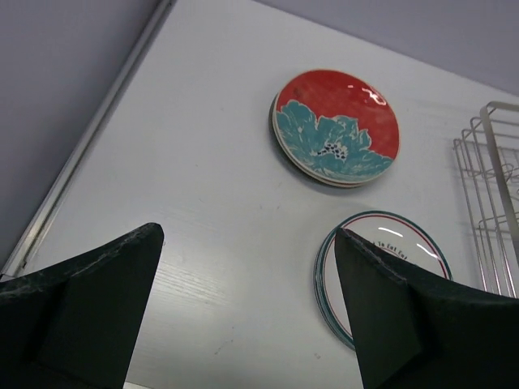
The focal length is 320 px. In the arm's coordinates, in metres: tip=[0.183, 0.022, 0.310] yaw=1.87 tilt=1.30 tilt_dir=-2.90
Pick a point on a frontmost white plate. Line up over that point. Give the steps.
Frontmost white plate: pixel (395, 234)
Spot straight below the gripper: (209, 299)
Offset right in the picture ≈ 0.266 m
Offset up in the picture ≈ 0.097 m
Picture right, in the arm's axes = (cos(yaw), sin(yaw)) = (cos(1.87), sin(1.87)) = (-0.295, 0.956)
Picture up, in the arm's axes = (-sin(yaw), cos(yaw)) = (-0.956, -0.295)
Move = offset right × picture right + offset up × picture up = 0.266 × (-0.295, 0.956) + 0.097 × (-0.956, -0.295) = (-0.171, 0.226) m
Target = tip + move = (0.183, 0.022) + (-0.171, 0.226) = (0.012, 0.248) m
Length of the move = √((-0.171)² + 0.226²) = 0.283 m
Lined up before the move (within 0.02 m)? 0.283 ≥ 0.02, so no
